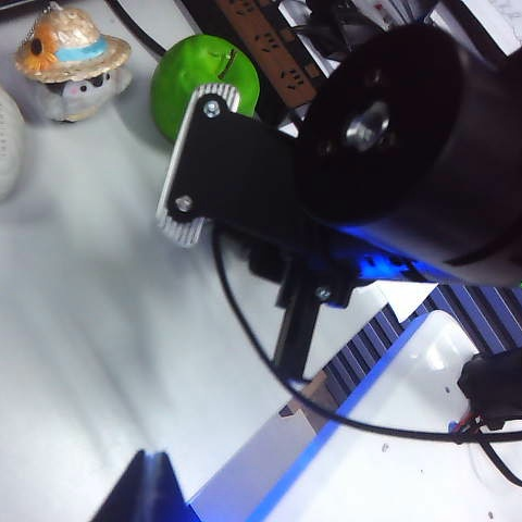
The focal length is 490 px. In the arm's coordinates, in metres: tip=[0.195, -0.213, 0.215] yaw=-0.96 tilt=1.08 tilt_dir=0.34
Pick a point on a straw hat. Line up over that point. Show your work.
Straw hat: at (63, 49)
Where the gripper would land: (0, 506)
Offset right in the picture ~ -0.025 m (measured parallel to the ground, though from here the point appears right of the landing spot)
Offset up in the picture ~ 0.248 m
Picture right, in the arm's axes = (cos(yaw), sin(yaw)) = (cos(-0.96), sin(-0.96)) = (0.574, -0.819)
Picture up, in the arm's axes = (-sin(yaw), cos(yaw)) = (0.819, 0.574)
Move = offset right * picture right + offset up * picture up = -0.025 * (0.574, -0.819) + 0.248 * (0.819, 0.574) = (0.189, 0.163) m
Goal = tip + move = (0.195, -0.213) + (0.189, 0.163) = (0.384, -0.050) m
Distance to move = sqrt(0.189**2 + 0.163**2) = 0.250 m
Lined up before moving (within 0.02 m)? 0.250 >= 0.02, so no
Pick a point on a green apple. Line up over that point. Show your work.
Green apple: at (203, 59)
Where the gripper would land: (0, 506)
Offset right in the picture ~ 0.067 m
Offset up in the picture ~ 0.284 m
Picture right, in the arm's axes = (cos(yaw), sin(yaw)) = (cos(-0.96), sin(-0.96)) = (0.574, -0.819)
Picture up, in the arm's axes = (-sin(yaw), cos(yaw)) = (0.819, 0.574)
Move = offset right * picture right + offset up * picture up = 0.067 * (0.574, -0.819) + 0.284 * (0.819, 0.574) = (0.271, 0.108) m
Goal = tip + move = (0.195, -0.213) + (0.271, 0.108) = (0.466, -0.105) m
Distance to move = sqrt(0.271**2 + 0.108**2) = 0.292 m
Lined up before moving (within 0.02 m)? 0.292 >= 0.02, so no
